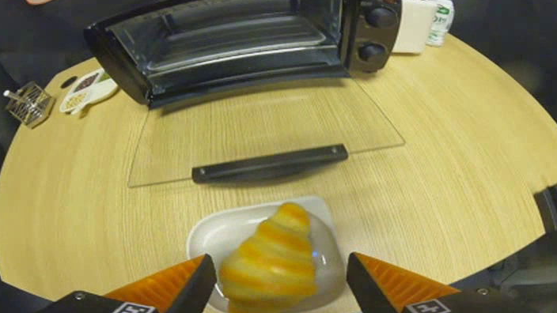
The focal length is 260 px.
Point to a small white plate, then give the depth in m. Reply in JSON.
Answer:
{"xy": [218, 238], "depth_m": 0.242}

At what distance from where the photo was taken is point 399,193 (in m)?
0.26

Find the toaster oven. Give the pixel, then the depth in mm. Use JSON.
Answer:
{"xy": [242, 39], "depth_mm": 333}

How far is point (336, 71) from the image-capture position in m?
0.33

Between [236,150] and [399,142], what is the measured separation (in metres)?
0.20

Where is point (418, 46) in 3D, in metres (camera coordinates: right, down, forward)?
(0.250, -0.233, 0.377)

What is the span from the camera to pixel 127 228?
0.26 metres

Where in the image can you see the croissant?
(270, 265)

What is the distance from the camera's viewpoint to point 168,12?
0.22 m

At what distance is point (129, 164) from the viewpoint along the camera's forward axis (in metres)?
0.31

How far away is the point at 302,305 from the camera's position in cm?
19.8

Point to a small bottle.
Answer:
(441, 16)

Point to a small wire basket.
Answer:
[28, 104]

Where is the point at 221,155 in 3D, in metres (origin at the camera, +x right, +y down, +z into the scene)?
(-0.067, -0.002, 0.304)

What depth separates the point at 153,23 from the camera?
31.3 cm

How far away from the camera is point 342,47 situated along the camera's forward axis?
306mm

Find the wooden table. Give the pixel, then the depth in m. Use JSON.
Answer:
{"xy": [464, 178], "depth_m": 0.259}

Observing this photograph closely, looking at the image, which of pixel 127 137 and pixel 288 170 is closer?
pixel 288 170

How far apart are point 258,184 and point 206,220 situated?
7.1cm

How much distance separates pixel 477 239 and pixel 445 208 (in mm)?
62

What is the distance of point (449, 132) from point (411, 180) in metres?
0.11

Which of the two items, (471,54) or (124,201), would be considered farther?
(471,54)
